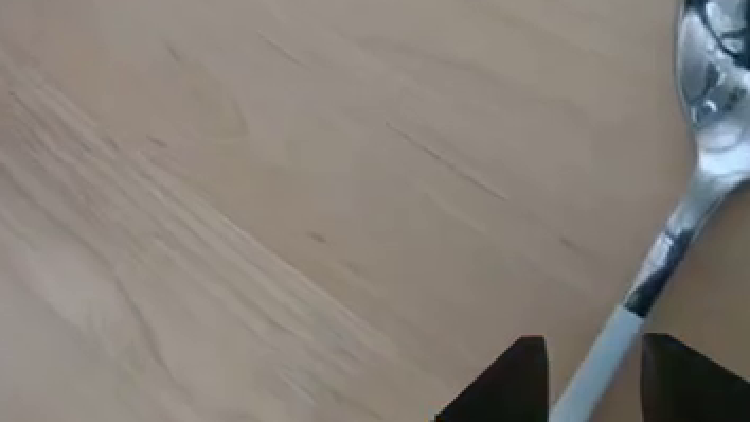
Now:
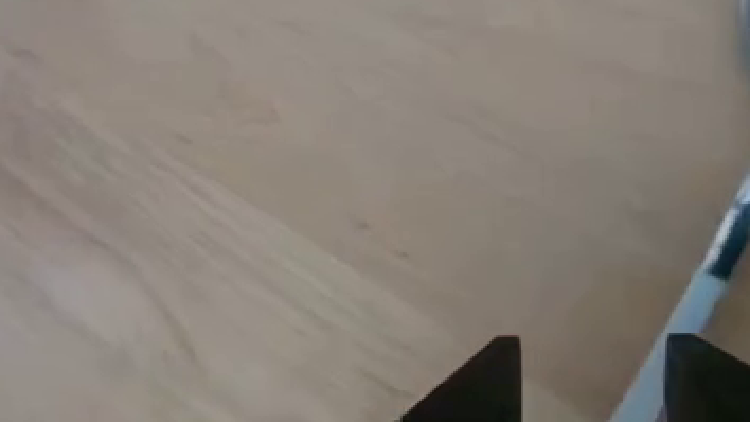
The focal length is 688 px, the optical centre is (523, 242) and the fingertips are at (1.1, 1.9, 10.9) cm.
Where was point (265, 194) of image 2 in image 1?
[231, 200]
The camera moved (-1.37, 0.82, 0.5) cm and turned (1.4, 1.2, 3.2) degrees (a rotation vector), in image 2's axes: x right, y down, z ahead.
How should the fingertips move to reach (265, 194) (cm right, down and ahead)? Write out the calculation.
Same point in image 1: (231, 200)
Lens distortion: small
Without the rotation = (231, 200) rotated by (-1.4, -1.2, -3.2) degrees = (213, 233)
Shift in x = 213 - 265 = -52 px
Pixels from centre = 213 - 523 = -310 px
Depth = (focal length × move right - pixels from centre × move ahead) / shift = (688 × (-1.37) - (-310) × 0.5) / (-52) = (-942.56 - (-155)) / (-52) = -787.56 / (-52) = 15.1 cm
Right of the camera = (x - centre x) × depth / focal length = (265 - 523) × 15.1 / 688 = -5.7 cm
Down from the camera = (y - centre y) × depth / focal length = (194 - 242) × 15.1 / 688 = -1.1 cm
From the fingertips = (right, down, depth) - fingertips = (-5.7, -1.1, 15.1) - (1.1, 1.9, 10.9) = (-6.8, -3.0, 4.2) cm
Between the fingers? no
